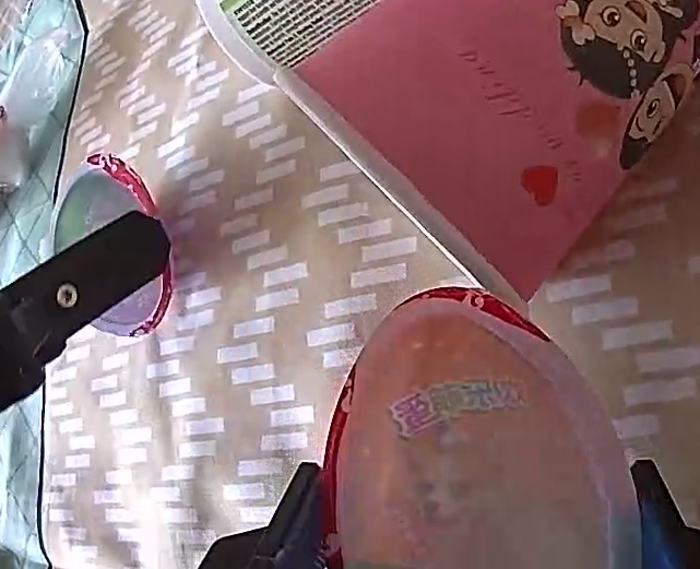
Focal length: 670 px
In this image, the depth of pixel (263, 282) is roughly 20.7 cm.
The range from the camera to pixel (592, 141) is 12.0 cm.
The 3D distance between pixel (263, 282) and pixel (438, 104) comes to 10.6 cm.
Pixel (592, 141) and pixel (486, 452) are 6.2 cm apart.
Pixel (486, 452) lies at roughly 10.5 cm from the camera.
In this photo, of pixel (638, 57) and pixel (244, 166), the more distant one is pixel (244, 166).
